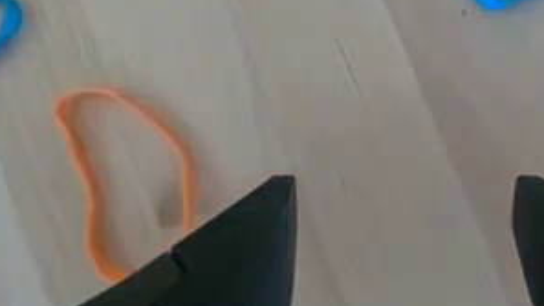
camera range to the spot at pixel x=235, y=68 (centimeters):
19.4
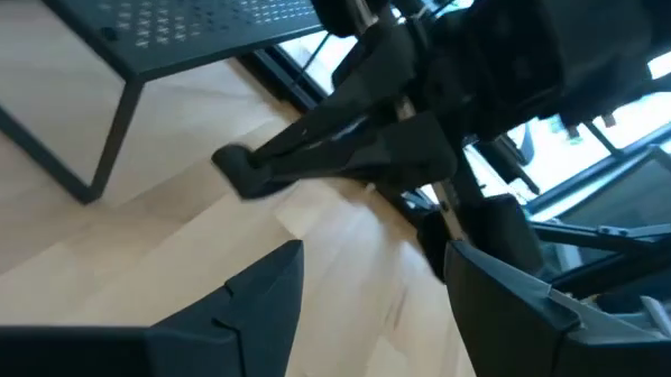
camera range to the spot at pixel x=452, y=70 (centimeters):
15.9
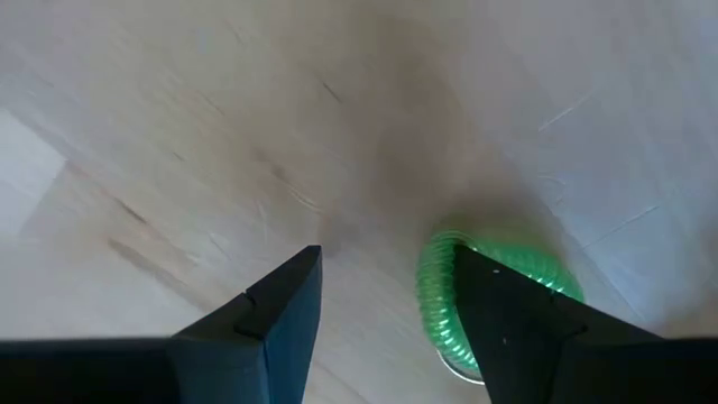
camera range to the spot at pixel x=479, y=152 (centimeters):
9.0
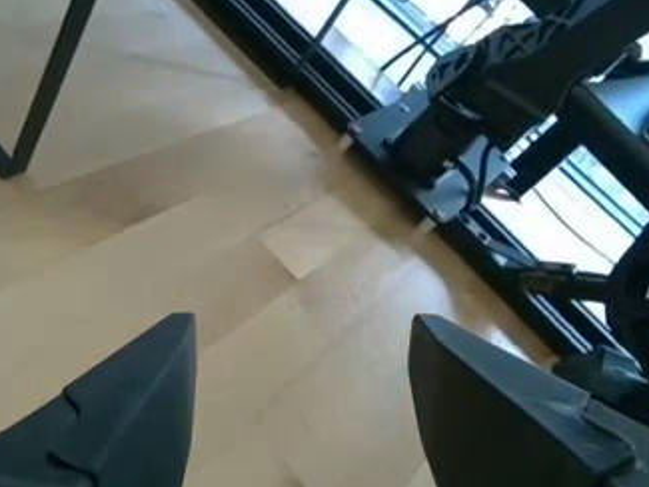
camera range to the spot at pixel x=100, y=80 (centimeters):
47.9
